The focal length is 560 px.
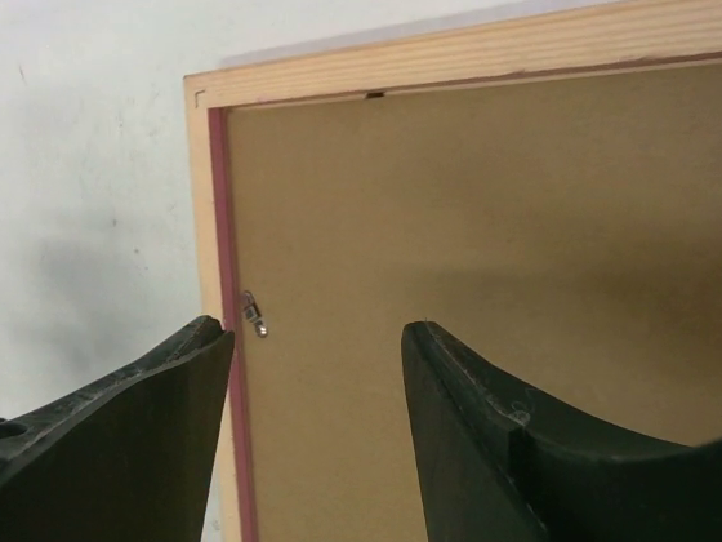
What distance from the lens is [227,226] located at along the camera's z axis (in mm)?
256

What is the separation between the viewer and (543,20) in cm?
15.7

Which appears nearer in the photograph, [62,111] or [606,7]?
[606,7]

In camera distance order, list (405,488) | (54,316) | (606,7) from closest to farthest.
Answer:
(606,7) < (405,488) < (54,316)

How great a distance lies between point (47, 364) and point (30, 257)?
86 millimetres

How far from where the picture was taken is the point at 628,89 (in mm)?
160

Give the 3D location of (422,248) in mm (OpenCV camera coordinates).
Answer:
(22, -8, 209)

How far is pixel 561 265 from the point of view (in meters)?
0.181

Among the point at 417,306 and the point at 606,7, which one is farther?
the point at 417,306

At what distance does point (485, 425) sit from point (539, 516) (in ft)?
0.064

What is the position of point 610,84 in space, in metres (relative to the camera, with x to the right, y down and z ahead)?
(0.071, -0.053, 0.163)

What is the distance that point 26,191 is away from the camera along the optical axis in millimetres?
389

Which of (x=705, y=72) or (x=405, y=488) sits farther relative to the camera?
(x=405, y=488)

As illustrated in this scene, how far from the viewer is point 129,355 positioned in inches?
13.78

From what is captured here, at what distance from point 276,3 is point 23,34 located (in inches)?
8.95

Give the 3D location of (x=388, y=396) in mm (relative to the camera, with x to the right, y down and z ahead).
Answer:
(11, 52, 233)

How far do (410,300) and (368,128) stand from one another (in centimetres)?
6.7

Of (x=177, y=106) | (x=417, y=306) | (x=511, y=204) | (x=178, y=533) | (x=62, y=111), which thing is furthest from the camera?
(x=62, y=111)

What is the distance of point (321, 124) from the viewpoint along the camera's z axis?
221 mm

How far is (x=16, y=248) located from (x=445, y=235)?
36.9cm

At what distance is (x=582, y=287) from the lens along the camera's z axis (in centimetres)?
17.8

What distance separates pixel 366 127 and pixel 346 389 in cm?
11.1

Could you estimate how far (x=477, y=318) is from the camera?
7.95 inches
